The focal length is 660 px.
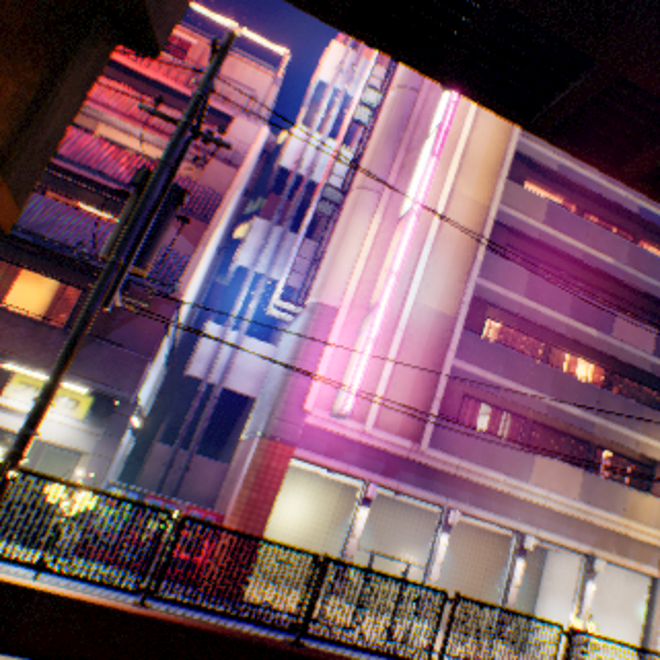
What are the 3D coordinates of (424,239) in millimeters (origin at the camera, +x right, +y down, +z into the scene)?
(3442, -3192, 22884)

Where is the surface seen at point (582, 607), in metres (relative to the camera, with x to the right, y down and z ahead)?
(8.74, 9.54, 21.81)

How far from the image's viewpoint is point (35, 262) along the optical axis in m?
20.5

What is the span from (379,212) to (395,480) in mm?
8889

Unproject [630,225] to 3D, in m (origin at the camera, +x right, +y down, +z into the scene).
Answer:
(13.12, -4.55, 26.70)

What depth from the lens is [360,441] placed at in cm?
2115

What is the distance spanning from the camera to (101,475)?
63.8ft

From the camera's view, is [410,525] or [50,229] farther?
[410,525]

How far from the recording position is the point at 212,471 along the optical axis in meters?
24.9

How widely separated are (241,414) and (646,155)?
22719mm

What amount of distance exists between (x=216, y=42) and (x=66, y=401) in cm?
1174

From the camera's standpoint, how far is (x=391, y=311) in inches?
873

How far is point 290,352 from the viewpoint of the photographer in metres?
21.8

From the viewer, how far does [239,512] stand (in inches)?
794

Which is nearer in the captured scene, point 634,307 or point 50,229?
point 50,229

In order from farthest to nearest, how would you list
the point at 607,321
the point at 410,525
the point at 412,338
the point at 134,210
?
the point at 410,525, the point at 607,321, the point at 412,338, the point at 134,210

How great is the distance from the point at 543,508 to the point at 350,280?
1030 cm

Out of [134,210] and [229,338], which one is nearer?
[134,210]

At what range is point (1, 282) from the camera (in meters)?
20.6

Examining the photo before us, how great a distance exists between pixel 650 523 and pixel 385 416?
10.8m

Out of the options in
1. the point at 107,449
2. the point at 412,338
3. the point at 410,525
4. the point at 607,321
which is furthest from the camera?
the point at 410,525

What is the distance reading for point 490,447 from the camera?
2188 centimetres

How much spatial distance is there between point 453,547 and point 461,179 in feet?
52.4
